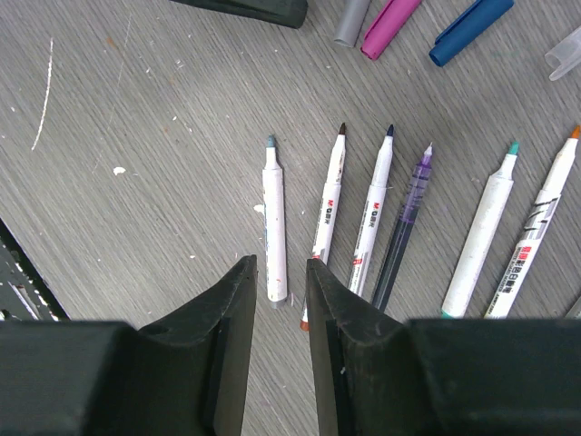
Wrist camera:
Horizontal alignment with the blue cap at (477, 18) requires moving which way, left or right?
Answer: right
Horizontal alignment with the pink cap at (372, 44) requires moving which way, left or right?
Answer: right
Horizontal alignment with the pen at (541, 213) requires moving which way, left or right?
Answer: right
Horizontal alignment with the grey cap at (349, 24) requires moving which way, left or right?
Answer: right
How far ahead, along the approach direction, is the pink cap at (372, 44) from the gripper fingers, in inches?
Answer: 4.5 inches
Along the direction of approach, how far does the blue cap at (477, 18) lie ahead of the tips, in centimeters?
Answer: 11.2 centimeters
